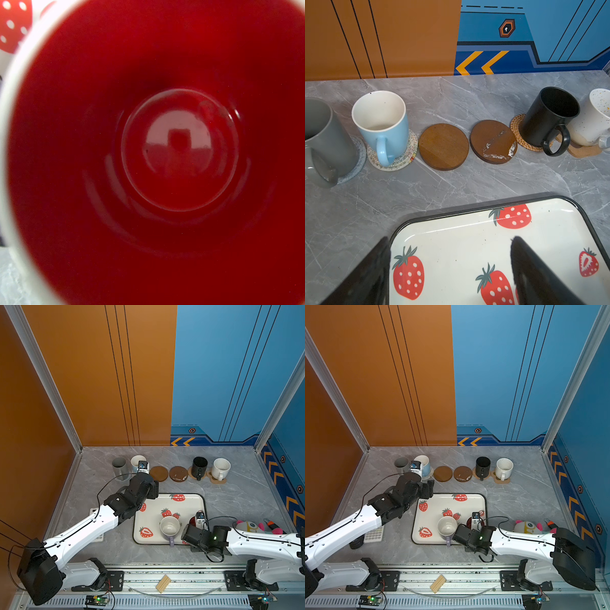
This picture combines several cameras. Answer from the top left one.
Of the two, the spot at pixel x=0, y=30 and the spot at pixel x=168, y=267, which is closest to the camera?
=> the spot at pixel x=168, y=267
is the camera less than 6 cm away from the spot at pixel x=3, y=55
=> nope
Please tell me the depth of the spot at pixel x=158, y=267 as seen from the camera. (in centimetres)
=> about 6.9 cm
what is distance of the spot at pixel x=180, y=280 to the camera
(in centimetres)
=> about 6.5 cm
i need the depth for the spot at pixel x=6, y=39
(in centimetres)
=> about 13.4 cm
